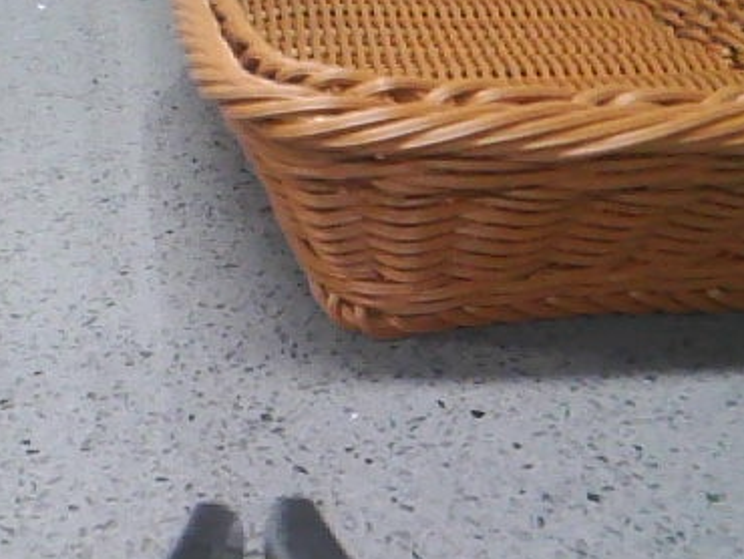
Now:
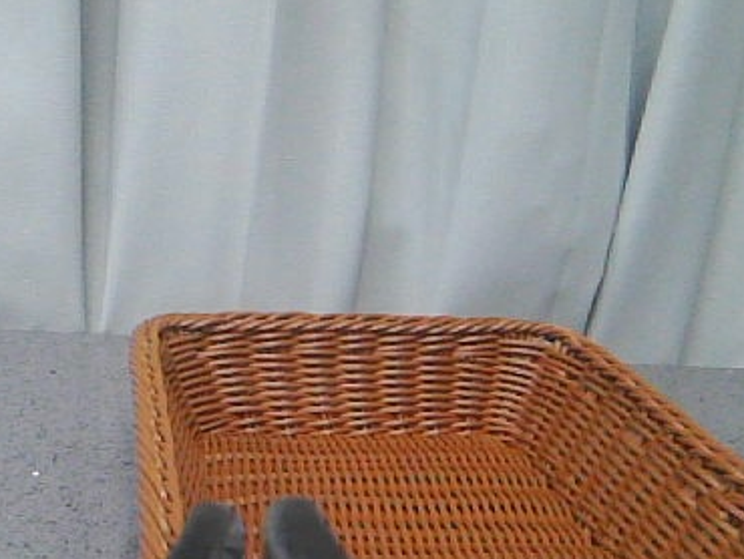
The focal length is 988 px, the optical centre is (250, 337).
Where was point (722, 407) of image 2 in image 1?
out of view
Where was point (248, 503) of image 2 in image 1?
[283, 15]
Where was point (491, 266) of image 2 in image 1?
out of view
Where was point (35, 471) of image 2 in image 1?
[41, 7]
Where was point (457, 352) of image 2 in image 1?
out of view
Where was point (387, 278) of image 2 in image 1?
out of view
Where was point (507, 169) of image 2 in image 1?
out of view
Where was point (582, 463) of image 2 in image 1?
out of view
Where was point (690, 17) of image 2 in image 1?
out of view
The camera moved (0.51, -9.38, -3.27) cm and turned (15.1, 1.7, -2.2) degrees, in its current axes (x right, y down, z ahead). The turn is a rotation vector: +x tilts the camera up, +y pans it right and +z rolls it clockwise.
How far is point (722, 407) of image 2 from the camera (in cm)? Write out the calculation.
In image 1: out of view, so can't triangulate
Depth by eye ≈ 64.1 cm
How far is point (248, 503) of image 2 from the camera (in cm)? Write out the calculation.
In image 1: (283, 15)
Lens distortion: small
Corrected for the turn = (283, 15) rotated by (-15.1, -1.7, 2.2) degrees = (260, 287)
Parallax in y = 287 − 503 = -216 px
Pixels from centre = 287 − 337 = -50 px
Depth = (focal length × move down − pixels from centre × move ahead) / parallax = (988 × (-9.38) − (-50) × (-3.27)) / (-216) = (-9267.44 − 163.5) / (-216) = -9430.94 / (-216) = 43.7 cm
